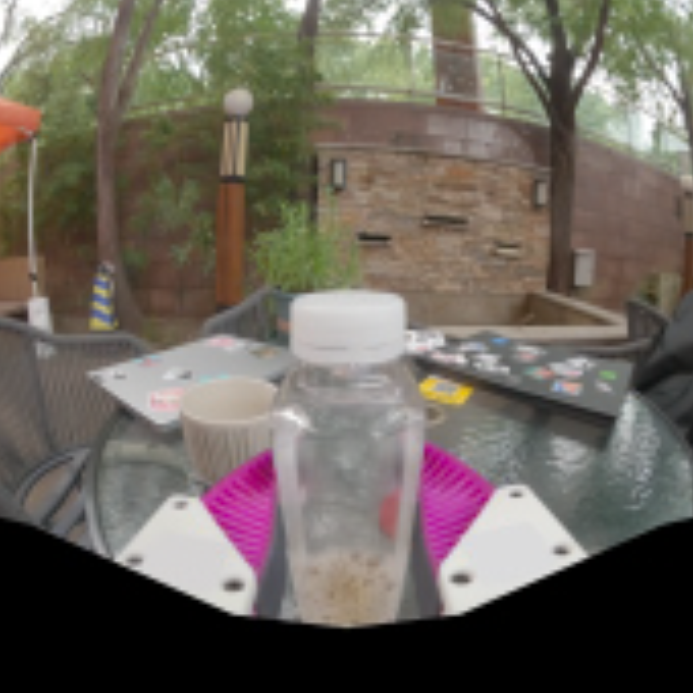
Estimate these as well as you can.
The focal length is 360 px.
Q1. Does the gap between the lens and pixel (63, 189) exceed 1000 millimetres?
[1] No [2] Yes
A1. 2

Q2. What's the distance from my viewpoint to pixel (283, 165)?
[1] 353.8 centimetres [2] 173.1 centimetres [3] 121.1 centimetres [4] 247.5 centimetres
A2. 4

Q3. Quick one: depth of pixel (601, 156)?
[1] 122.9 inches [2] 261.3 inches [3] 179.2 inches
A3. 1

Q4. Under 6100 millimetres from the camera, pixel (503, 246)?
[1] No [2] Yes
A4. 2

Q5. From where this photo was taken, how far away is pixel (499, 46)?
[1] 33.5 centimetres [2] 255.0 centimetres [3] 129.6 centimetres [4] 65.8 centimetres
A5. 2

